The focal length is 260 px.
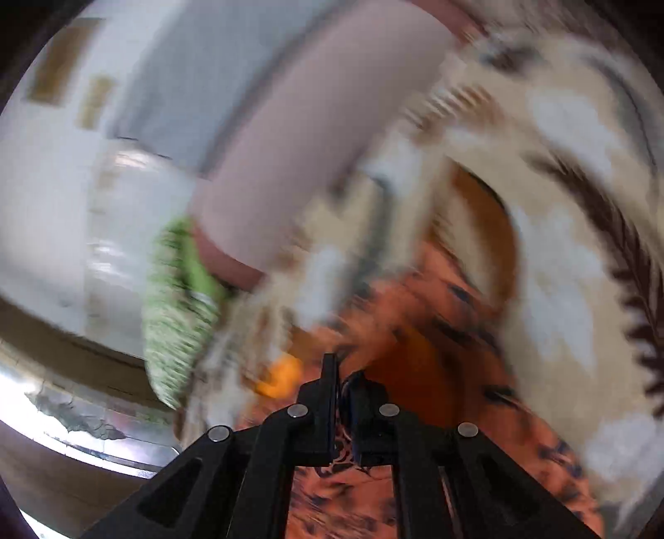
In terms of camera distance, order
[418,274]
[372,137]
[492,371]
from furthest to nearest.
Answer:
[372,137]
[418,274]
[492,371]

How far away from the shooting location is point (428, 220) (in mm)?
198

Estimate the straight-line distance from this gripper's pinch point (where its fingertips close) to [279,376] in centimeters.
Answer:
18.7

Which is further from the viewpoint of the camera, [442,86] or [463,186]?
[442,86]

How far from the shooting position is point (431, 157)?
21.2cm

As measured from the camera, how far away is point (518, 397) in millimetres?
103

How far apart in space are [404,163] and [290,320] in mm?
228

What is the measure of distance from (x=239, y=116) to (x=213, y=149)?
98mm

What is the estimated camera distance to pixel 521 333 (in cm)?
11.6

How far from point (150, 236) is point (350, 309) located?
33.76 inches

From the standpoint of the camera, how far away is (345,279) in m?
0.26

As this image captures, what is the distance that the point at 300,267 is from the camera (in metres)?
0.34

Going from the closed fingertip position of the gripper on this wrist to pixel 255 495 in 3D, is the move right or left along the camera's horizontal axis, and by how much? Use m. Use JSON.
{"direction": "left", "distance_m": 0.020}

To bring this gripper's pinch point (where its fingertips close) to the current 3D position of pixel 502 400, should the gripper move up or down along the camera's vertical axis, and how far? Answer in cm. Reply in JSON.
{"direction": "down", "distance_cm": 2.4}

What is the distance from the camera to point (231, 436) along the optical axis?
0.06m

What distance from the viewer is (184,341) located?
0.52 meters

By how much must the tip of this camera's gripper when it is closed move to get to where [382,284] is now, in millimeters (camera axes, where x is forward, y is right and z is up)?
(86, 38, 42)

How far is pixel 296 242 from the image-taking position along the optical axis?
1.248 ft

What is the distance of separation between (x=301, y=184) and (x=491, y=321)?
1.259 ft

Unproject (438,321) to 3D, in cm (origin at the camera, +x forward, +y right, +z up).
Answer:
(16.2, 6.9, -2.0)

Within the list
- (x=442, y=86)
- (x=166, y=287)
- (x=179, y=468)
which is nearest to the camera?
(x=179, y=468)

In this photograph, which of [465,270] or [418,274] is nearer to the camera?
[465,270]

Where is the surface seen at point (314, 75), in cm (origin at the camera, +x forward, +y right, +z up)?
(31.5, -3.7, 36.5)

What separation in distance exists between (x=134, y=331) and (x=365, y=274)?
1368mm

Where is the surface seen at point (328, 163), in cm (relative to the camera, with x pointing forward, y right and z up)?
(39.5, -1.4, 21.6)

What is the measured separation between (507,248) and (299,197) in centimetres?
37.1

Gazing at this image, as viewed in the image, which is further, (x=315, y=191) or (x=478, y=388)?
(x=315, y=191)
